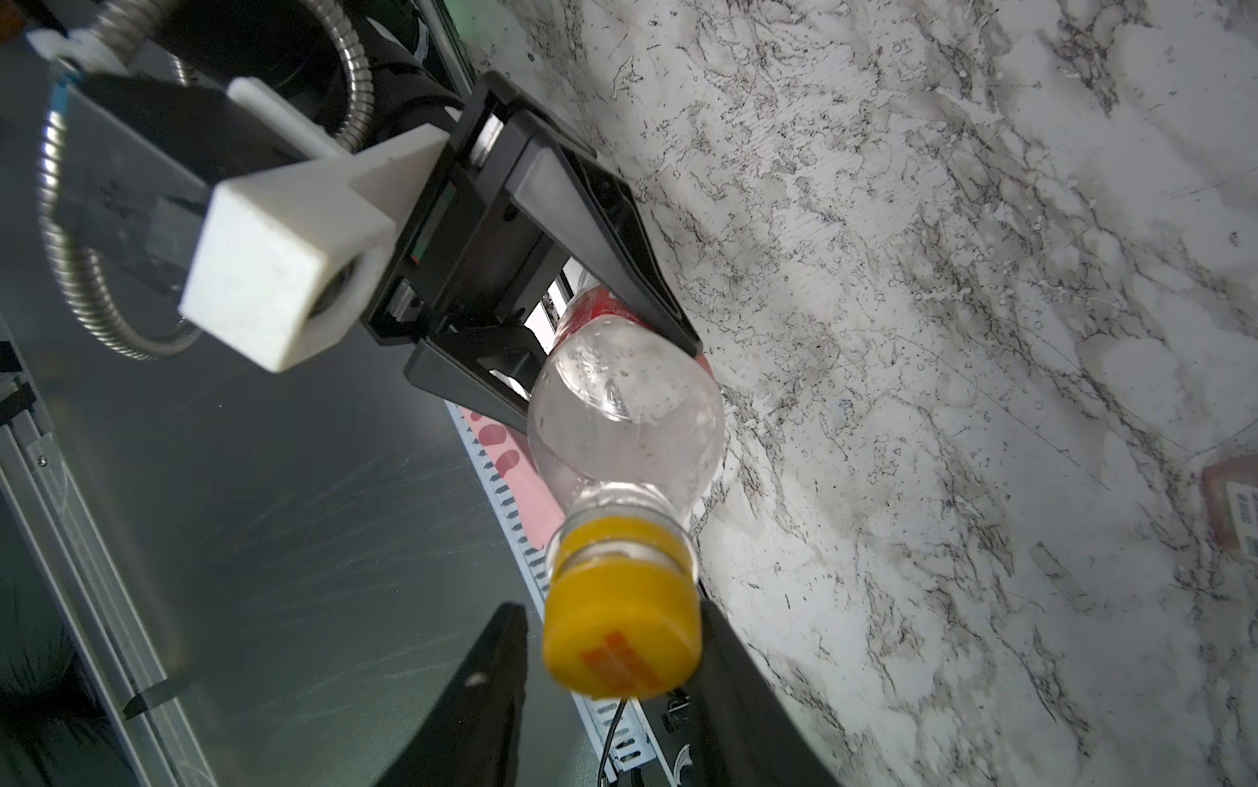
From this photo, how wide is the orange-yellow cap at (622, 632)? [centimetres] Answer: 2.8 centimetres.
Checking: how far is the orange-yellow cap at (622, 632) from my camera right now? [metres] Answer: 0.075 metres.
